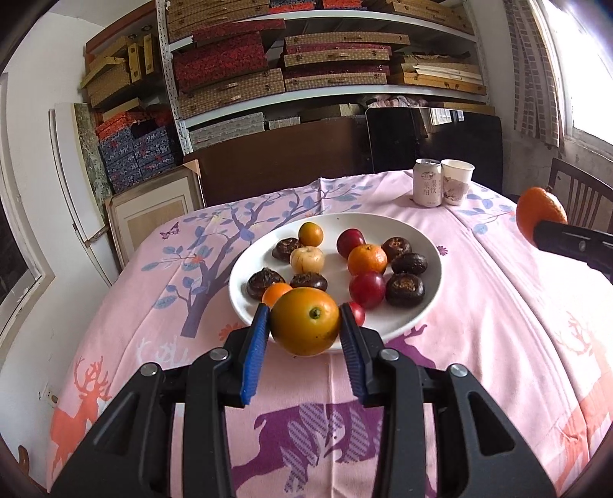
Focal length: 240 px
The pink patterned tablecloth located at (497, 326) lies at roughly 180 mm from the camera.
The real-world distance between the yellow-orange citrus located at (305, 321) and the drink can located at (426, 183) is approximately 412 mm.
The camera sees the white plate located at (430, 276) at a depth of 232 mm.
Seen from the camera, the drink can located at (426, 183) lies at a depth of 396 mm.
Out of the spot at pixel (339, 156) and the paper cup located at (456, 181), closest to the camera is the paper cup located at (456, 181).
